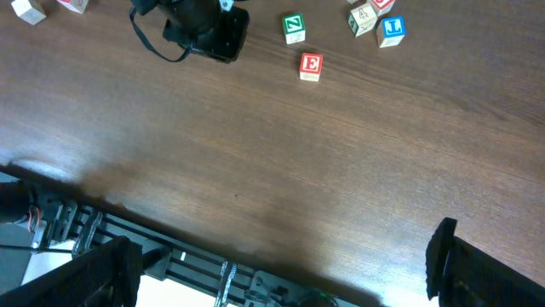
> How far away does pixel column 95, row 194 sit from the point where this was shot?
458 mm
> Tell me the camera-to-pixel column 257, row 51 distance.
456 mm
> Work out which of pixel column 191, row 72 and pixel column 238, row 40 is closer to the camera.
Pixel column 238, row 40
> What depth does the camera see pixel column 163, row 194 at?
446 mm
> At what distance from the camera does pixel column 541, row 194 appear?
388 mm
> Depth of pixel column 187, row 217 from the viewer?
438 mm
